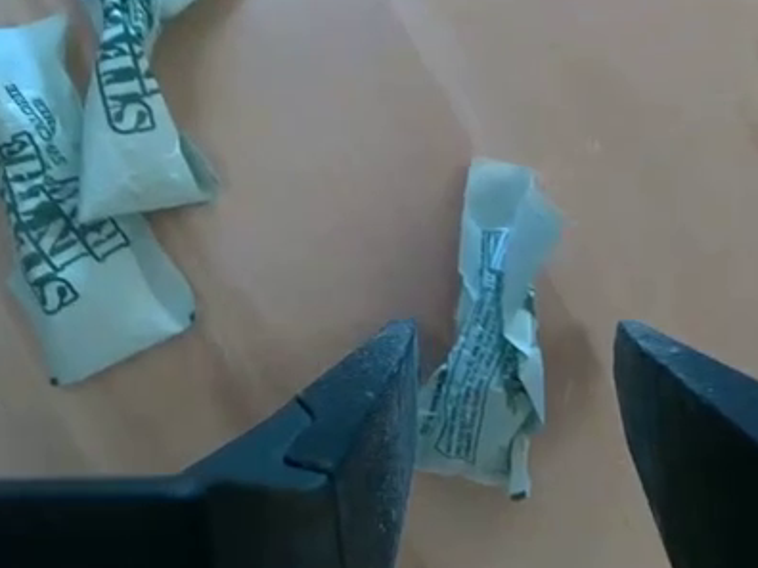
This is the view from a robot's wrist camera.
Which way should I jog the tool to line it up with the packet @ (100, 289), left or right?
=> Left.
